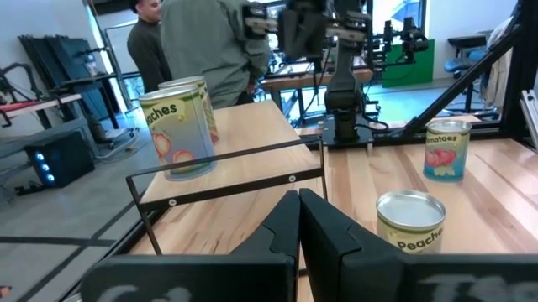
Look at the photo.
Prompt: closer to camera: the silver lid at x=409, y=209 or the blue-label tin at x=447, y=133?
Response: Between the blue-label tin at x=447, y=133 and the silver lid at x=409, y=209, the nearer to the camera turns out to be the silver lid.

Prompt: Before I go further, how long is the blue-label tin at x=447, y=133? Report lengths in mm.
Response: A ruler laid along the blue-label tin at x=447, y=133 would read about 108 mm.

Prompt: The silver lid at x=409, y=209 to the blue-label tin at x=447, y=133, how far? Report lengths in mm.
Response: The straight-line distance between the silver lid at x=409, y=209 and the blue-label tin at x=447, y=133 is 241 mm.

